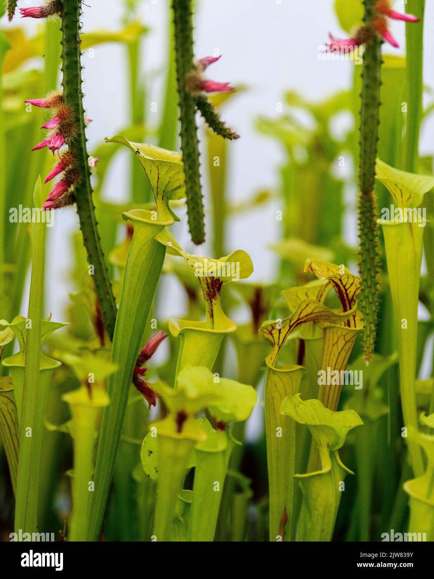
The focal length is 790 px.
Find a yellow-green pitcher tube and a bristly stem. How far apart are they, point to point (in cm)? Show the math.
Yellow-green pitcher tube: pixel (127, 348), depth ≈ 87.6 cm
Bristly stem: pixel (215, 119), depth ≈ 80.0 cm
Offset across the image ≈ 25.8 cm
Depth offset = 87.6 - 80.0 = 7.6 cm
Straight-line distance = √(offset across the image² + depth offset²) = √(25.8² + 7.6²) = 26.9 cm
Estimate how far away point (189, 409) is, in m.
0.760
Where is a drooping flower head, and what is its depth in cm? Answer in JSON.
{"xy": [142, 370], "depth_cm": 94.0}
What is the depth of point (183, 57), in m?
0.773
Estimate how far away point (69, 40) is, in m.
0.826
